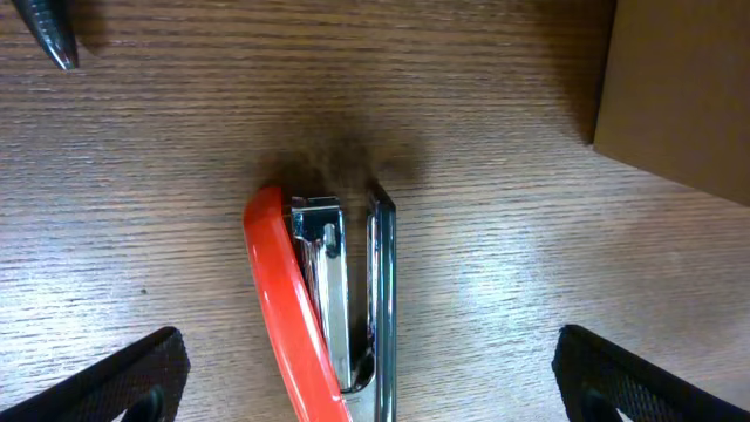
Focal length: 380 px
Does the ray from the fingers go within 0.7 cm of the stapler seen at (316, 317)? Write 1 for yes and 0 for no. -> 0
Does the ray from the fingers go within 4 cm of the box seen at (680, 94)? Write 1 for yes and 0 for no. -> 0
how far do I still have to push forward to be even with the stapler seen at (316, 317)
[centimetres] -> 1.7
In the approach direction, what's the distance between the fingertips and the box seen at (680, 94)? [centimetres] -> 2.6
